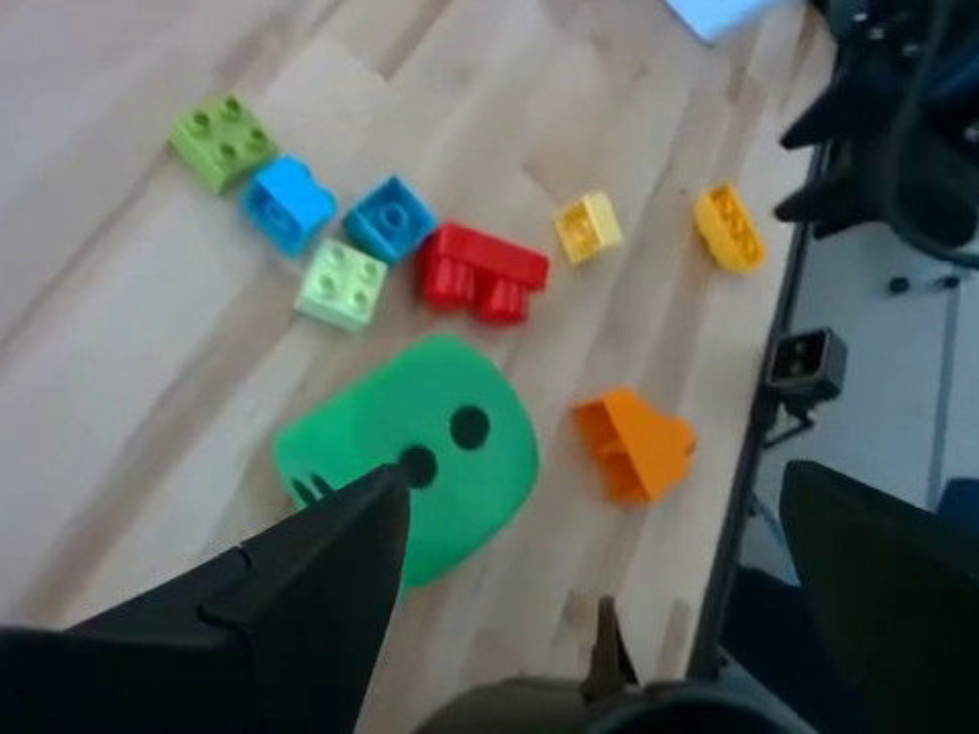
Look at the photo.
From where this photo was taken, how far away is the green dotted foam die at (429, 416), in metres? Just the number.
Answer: 0.249
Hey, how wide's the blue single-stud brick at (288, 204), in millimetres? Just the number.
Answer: 34
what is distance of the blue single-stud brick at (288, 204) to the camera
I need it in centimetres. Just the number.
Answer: 28.5
